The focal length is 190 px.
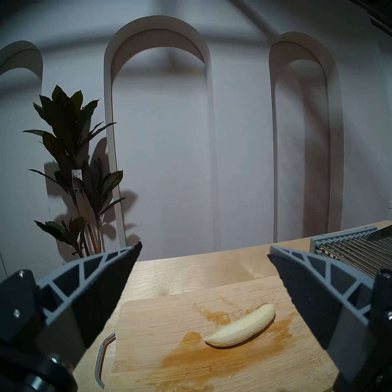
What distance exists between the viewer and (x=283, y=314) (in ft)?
0.965

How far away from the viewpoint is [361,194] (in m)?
1.780

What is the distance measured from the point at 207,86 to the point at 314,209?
1.640 meters

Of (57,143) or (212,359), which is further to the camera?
(57,143)

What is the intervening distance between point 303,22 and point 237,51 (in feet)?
2.772

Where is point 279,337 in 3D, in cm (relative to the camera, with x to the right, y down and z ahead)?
(12.2, 21.2, 25.2)

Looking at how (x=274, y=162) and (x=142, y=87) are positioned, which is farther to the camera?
(x=274, y=162)

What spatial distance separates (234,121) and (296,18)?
1.272 meters

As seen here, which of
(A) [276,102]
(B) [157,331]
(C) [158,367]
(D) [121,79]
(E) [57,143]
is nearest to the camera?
(C) [158,367]

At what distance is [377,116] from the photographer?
1692 mm

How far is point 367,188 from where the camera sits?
1.786m

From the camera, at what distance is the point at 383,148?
176.1cm

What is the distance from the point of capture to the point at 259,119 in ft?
4.929

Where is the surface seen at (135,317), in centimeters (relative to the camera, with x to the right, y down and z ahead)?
(-10.8, 21.4, 32.2)

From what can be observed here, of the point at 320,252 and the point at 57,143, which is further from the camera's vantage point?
the point at 57,143

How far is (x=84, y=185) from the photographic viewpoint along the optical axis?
123.6 cm

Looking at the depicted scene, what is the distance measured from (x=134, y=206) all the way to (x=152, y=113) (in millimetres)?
797

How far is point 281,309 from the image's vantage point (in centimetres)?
31.0

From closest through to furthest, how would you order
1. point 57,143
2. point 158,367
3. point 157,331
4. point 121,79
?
1. point 158,367
2. point 157,331
3. point 57,143
4. point 121,79

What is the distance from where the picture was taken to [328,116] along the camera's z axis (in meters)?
1.802

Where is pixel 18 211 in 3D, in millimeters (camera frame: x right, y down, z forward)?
(-1565, 137, 1490)

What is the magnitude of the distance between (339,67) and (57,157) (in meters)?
2.527

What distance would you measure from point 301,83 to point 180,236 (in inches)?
75.23
